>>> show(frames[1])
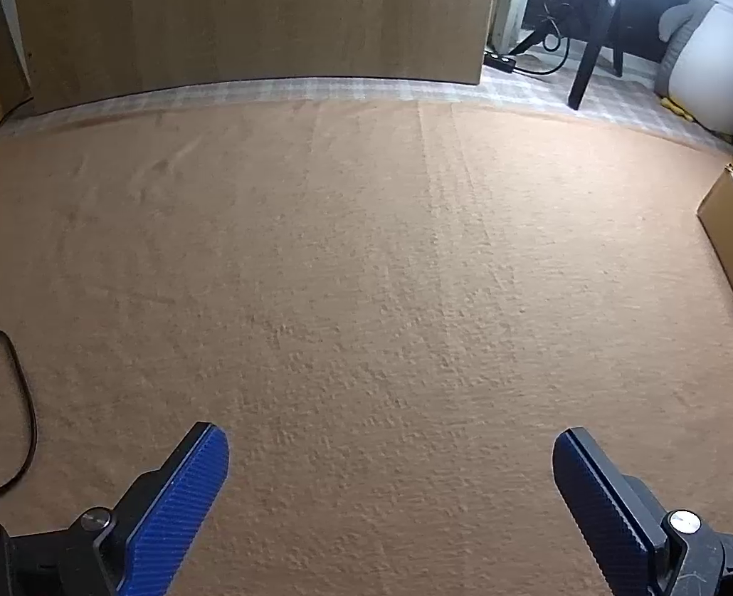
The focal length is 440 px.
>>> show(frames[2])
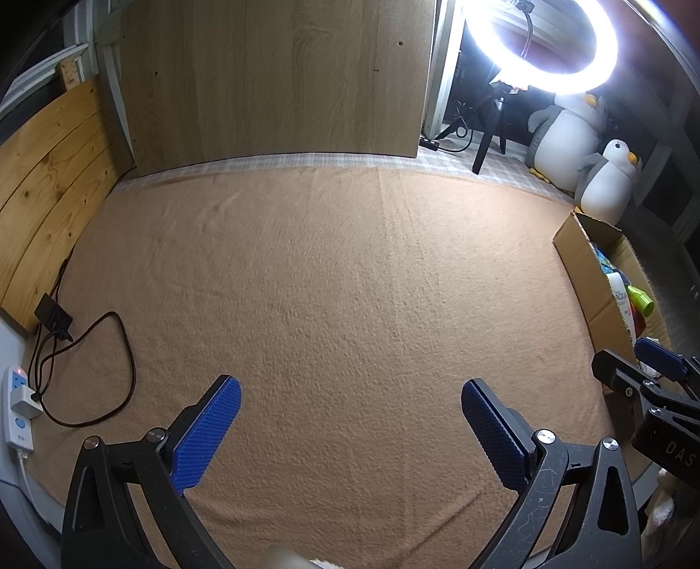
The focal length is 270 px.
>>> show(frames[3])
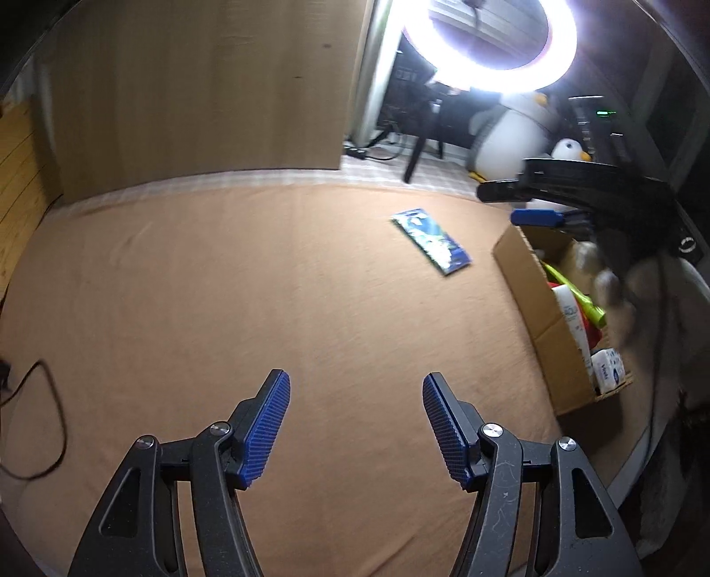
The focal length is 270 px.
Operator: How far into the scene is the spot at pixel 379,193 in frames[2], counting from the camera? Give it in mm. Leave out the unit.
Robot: 353
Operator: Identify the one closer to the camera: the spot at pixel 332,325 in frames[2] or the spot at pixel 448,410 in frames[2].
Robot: spot at pixel 448,410 in frames[2]
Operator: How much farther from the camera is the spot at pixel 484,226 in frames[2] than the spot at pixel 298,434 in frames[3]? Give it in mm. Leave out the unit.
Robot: 141
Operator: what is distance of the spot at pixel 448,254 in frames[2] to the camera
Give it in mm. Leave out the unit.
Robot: 299
